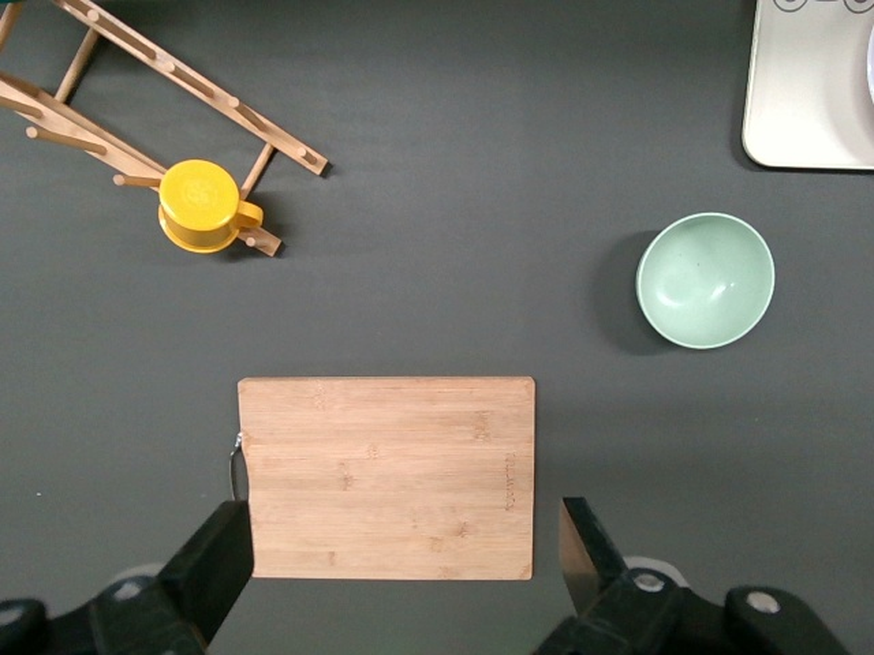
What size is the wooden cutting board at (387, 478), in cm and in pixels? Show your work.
True span ≈ 32.8 cm
Opposite edges: (249, 478), (533, 478)
Apparent span = 533 − 249 = 284 px
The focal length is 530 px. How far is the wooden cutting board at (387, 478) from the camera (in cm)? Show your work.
Depth = focal length × true span ÷ apparent span = 530 × 32.8 ÷ 284 = 61.2 cm
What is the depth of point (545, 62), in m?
0.56
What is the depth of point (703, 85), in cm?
55.5
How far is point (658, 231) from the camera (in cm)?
57.2
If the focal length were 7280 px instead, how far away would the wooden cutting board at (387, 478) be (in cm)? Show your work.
Depth = focal length × true span ÷ apparent span = 7280 × 32.8 ÷ 284 = 840.8 cm
